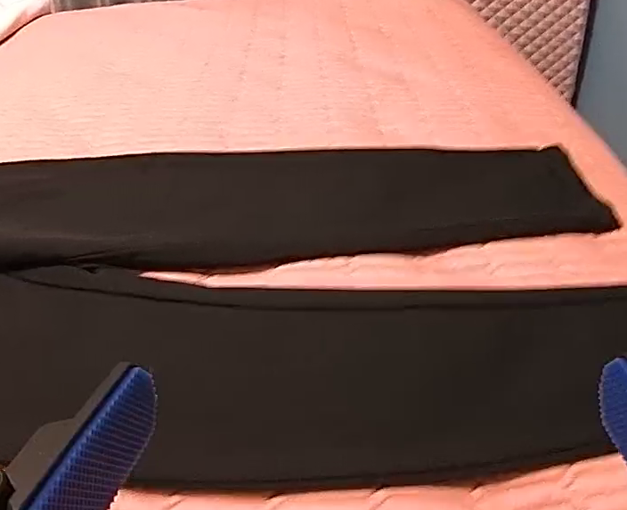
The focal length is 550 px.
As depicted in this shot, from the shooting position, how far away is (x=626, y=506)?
25.2 cm

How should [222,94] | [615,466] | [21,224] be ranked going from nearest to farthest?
[615,466] < [21,224] < [222,94]

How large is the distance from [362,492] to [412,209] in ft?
0.919

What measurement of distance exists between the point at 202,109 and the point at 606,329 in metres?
0.541

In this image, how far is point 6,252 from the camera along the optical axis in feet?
1.347

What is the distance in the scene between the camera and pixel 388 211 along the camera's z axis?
49.1 centimetres

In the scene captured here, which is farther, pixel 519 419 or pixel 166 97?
pixel 166 97

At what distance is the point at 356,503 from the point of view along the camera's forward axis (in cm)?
27.6

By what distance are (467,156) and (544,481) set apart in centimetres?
38.1

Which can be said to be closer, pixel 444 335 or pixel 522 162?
pixel 444 335

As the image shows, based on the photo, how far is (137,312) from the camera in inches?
14.37

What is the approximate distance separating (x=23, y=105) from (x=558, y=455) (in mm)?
809

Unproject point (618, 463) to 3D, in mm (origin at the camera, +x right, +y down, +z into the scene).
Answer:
(178, 131, 277)

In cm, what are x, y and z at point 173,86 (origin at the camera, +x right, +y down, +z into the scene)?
(-20.8, -23.8, 75.1)

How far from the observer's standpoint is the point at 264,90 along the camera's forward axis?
0.724 metres

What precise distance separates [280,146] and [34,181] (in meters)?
0.279

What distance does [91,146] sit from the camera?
0.609m

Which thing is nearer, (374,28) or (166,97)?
(166,97)

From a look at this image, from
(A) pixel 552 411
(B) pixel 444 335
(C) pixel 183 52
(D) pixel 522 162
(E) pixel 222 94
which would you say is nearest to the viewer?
(A) pixel 552 411

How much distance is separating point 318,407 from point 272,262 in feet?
0.491

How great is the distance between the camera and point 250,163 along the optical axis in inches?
22.17

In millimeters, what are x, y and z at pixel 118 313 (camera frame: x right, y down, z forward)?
(-135, 42, 363)

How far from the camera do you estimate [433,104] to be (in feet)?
2.247
